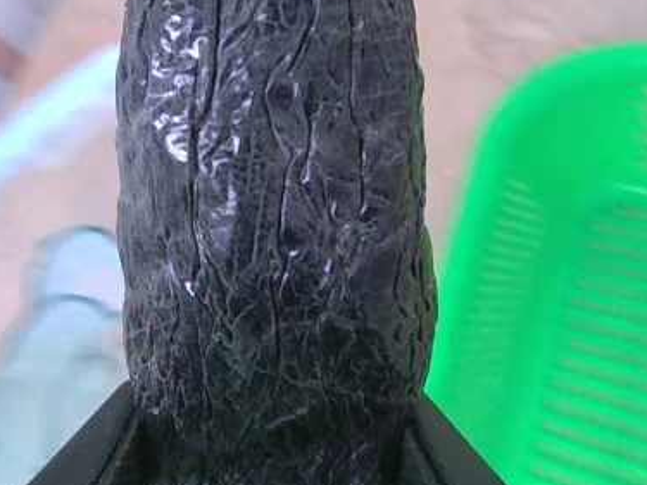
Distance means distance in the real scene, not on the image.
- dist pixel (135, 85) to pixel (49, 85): 64.5 cm
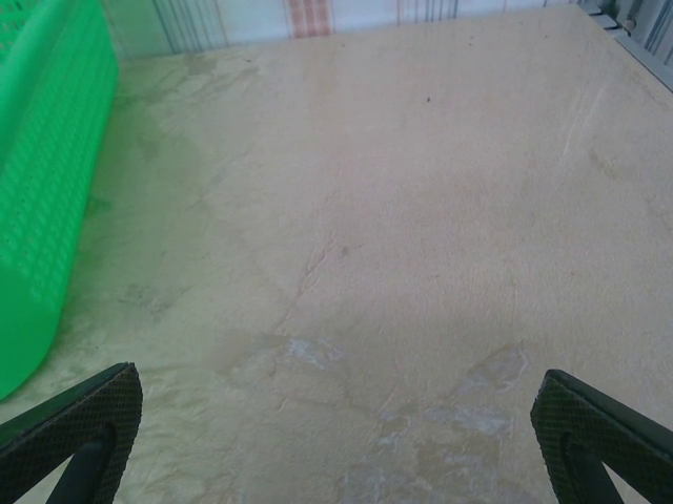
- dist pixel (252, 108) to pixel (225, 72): 6.7 cm
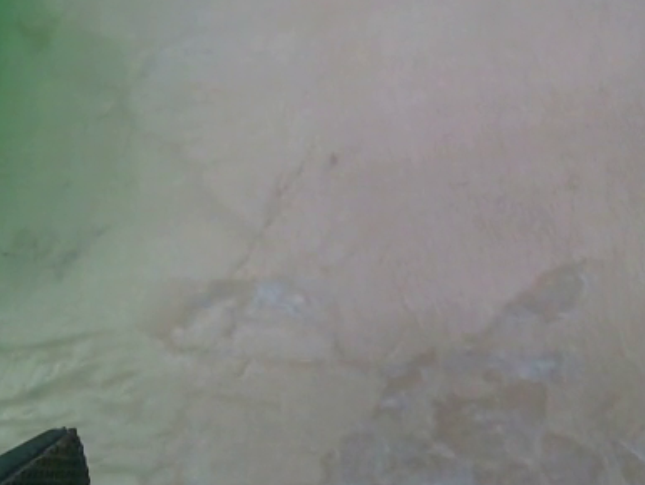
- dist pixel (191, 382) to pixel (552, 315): 10.1 cm
